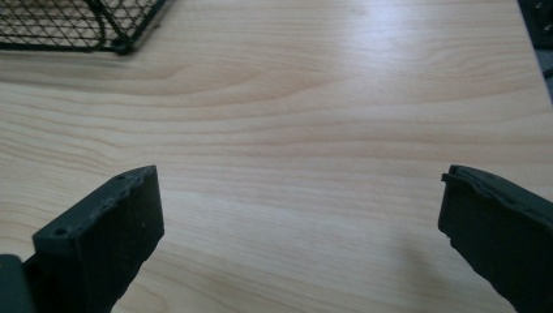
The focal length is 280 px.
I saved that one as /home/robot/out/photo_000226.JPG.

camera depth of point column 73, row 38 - 21.5 cm.
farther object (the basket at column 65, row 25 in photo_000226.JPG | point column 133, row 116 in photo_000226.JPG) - The basket at column 65, row 25 in photo_000226.JPG.
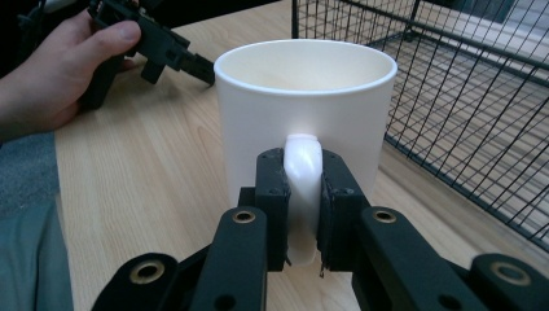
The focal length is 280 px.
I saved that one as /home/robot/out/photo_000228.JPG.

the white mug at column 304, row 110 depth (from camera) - 9.5 cm.
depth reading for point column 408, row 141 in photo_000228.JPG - 24.9 cm.
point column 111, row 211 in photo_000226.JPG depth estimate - 6.5 cm.
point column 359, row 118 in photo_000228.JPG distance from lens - 10.1 cm.
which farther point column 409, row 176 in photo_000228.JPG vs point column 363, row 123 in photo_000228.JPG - Point column 409, row 176 in photo_000228.JPG.
